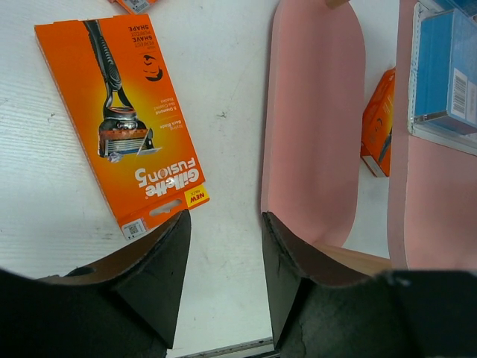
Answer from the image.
Suppose the orange Gillette blister card seen at (106, 63) and the orange pack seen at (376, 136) swapped spots. In the image, which side of the orange pack would the orange Gillette blister card seen at (106, 63) then be on: left or right?
Right.
If I add a logo on one half, which half keeps it off the orange pack, right or left?
Left.
If you swept your eyes up from the bottom edge of the picture, which of the orange Gillette blister card seen at (106, 63) or the orange pack would you come to first?
The orange pack.
